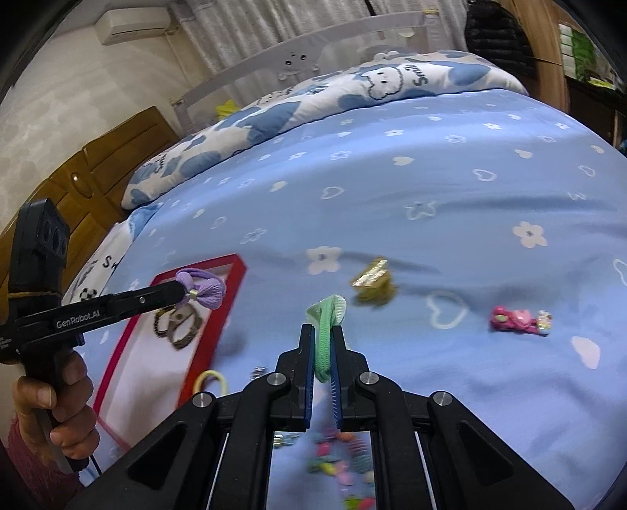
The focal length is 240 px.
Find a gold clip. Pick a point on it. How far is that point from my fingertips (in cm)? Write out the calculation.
Where the fingertips would meet: at (319, 336), depth ~ 12.9 cm
Gold clip: at (372, 286), depth ~ 20.4 cm
Ahead = object depth - fingertip depth = 20.4 - 12.9 = 7.5 cm
Right of the fingertips ~ 4.6 cm
Down from the fingertips ~ -2.1 cm
Straight-line distance = sqrt(ahead**2 + right**2 + down**2) = sqrt(7.5**2 + 4.6**2 + (-2.1)**2) = 9.0 cm
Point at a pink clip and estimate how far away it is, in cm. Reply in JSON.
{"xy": [517, 320], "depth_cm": 13.7}
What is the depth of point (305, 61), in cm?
102.9
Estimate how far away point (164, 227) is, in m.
0.615
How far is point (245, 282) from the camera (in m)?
0.300
